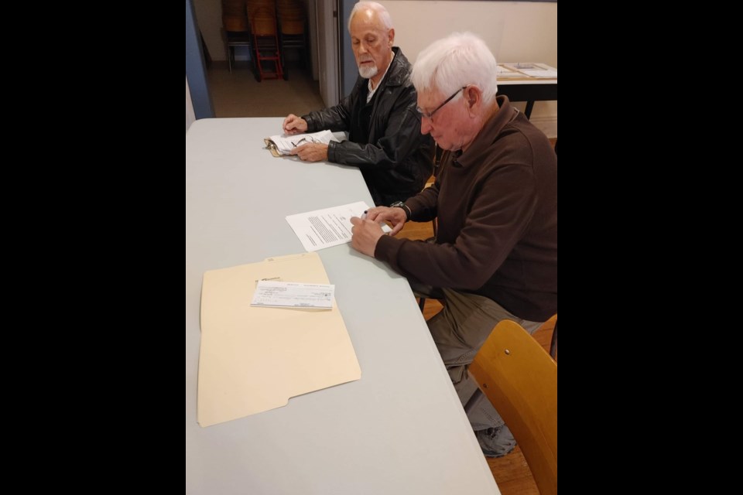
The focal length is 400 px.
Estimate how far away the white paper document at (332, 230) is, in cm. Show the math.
Opposite edges: (288, 224), (369, 207)
Actual span: about 25.6 cm
Apparent span = sqrt((369 - 288)^2 + (224 - 207)^2) = 83 px
Depth = focal length * actual span / apparent span = 400 * 25.6 / 83 = 123.4 cm
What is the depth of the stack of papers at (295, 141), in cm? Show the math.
Opposite edges: (265, 147), (339, 140)
Actual span: about 33.5 cm
Apparent span = sqrt((339 - 265)^2 + (147 - 140)^2) = 74 px
Depth = focal length * actual span / apparent span = 400 * 33.5 / 74 = 181.1 cm
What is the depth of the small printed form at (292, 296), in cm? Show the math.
Opposite edges: (253, 293), (334, 297)
Actual span: about 19.0 cm
Apparent span = sqrt((334 - 253)^2 + (297 - 293)^2) = 81 px
Depth = focal length * actual span / apparent span = 400 * 19.0 / 81 = 93.8 cm
